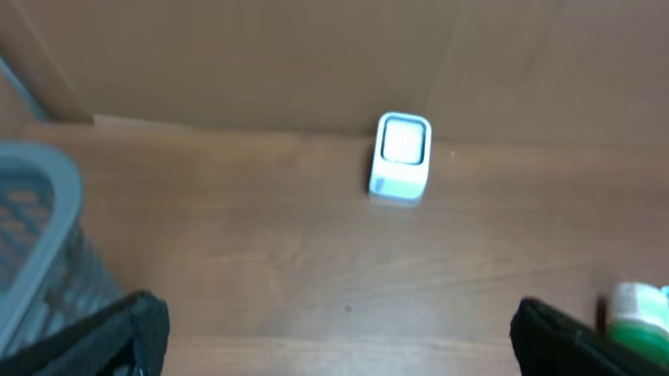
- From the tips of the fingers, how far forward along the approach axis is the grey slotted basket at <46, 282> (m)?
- Approximately 0.114 m.
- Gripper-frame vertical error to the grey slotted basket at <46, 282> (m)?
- Move 0.091 m down.
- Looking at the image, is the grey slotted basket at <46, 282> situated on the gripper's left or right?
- It's left for the grey slotted basket at <46, 282>.
